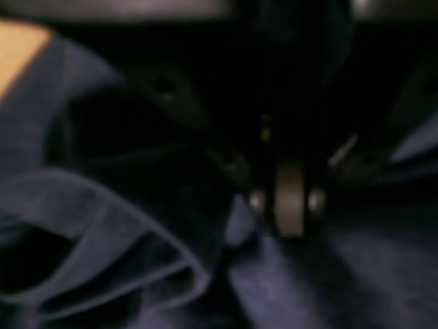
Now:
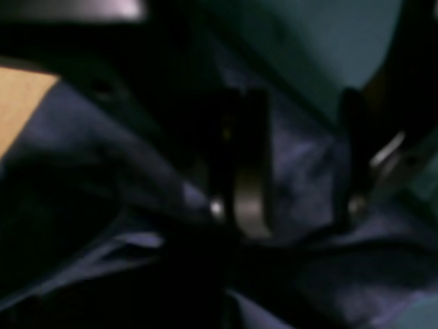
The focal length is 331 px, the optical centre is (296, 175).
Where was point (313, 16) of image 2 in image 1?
out of view
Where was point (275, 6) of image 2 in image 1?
out of view
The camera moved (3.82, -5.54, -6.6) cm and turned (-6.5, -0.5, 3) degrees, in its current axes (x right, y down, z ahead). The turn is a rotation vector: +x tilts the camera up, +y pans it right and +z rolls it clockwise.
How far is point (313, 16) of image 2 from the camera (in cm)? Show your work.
In image 1: out of view, so can't triangulate
Depth by eye ≈ 19.0 cm
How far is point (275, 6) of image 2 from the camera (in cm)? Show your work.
In image 1: out of view, so can't triangulate
Depth by eye ≈ 19.1 cm
